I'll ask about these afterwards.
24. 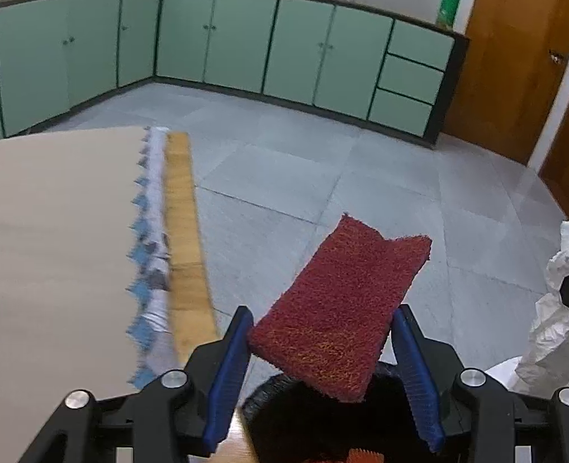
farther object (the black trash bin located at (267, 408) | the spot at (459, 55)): the spot at (459, 55)
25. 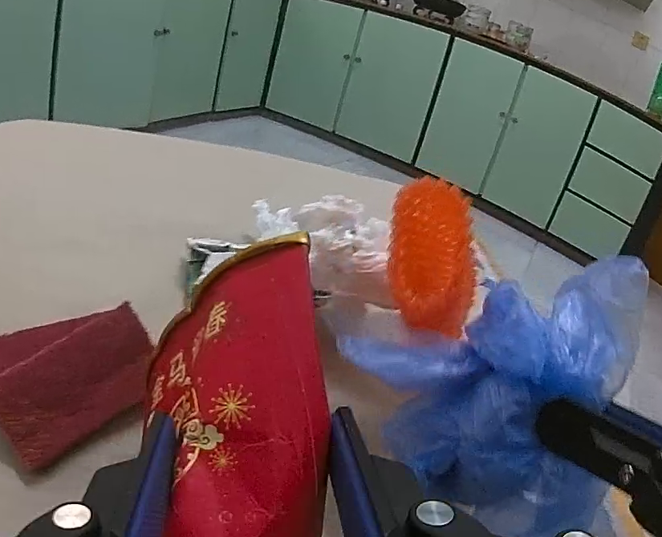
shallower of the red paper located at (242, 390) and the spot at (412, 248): the red paper located at (242, 390)
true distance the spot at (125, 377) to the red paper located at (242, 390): 0.12 m
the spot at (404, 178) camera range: 2.32 m
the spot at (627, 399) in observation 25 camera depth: 1.26 m
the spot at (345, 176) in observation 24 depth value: 1.50 m
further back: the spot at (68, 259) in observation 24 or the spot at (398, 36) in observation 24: the spot at (398, 36) in observation 24
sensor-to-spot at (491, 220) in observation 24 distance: 1.39 m
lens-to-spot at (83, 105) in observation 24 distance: 1.81 m
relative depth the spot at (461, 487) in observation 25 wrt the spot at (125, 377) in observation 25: -0.04 m
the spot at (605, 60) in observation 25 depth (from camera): 2.13 m
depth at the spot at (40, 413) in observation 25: 0.16 m
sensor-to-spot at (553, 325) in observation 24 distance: 0.14 m
